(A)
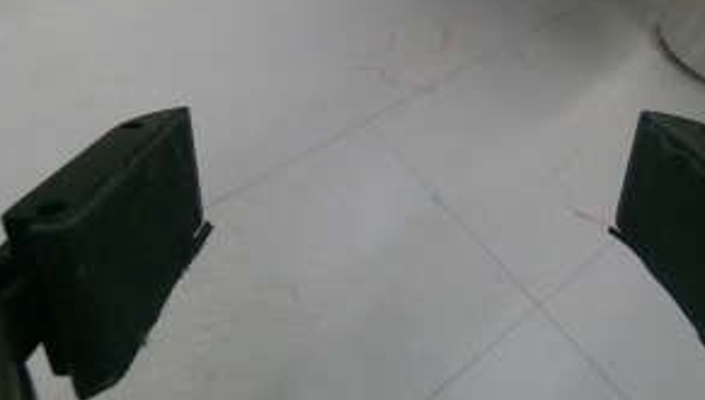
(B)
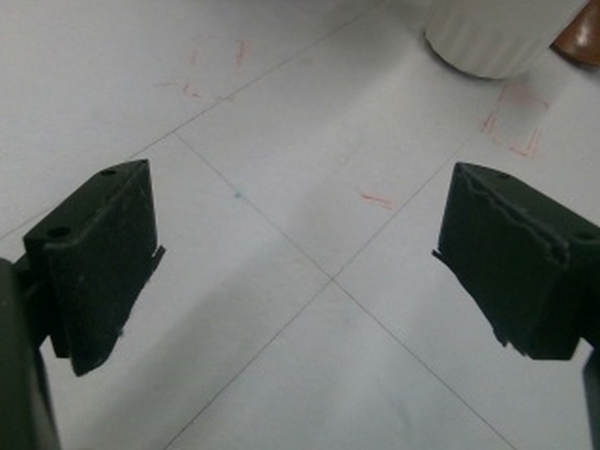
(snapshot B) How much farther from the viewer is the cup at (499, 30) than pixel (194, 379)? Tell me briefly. 64 mm, approximately.
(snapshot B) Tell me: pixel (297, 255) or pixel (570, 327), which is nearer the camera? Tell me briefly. Pixel (570, 327), it seems.
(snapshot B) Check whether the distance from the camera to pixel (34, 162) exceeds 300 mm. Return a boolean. false
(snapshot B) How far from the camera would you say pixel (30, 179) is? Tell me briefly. Its depth is about 150 mm.
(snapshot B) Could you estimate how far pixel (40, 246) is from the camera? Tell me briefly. 68 mm.
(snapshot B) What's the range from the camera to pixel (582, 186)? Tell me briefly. Pixel (582, 186) sits about 196 mm away.
